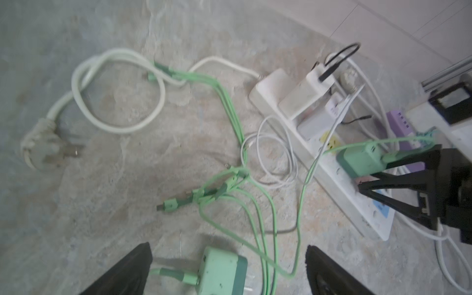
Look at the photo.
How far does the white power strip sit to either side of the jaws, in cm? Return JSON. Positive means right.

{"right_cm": 22.4}

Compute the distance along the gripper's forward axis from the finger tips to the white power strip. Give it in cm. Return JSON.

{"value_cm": 12.5}

